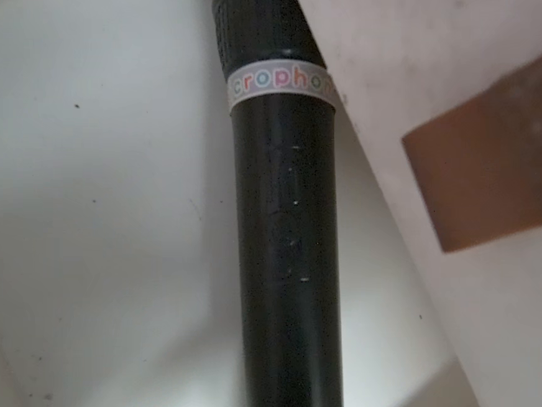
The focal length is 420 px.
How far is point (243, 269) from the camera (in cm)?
12.7
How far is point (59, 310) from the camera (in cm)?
14.0
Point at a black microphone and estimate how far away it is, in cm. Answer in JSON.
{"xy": [281, 90], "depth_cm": 12.0}
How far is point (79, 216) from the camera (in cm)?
14.3
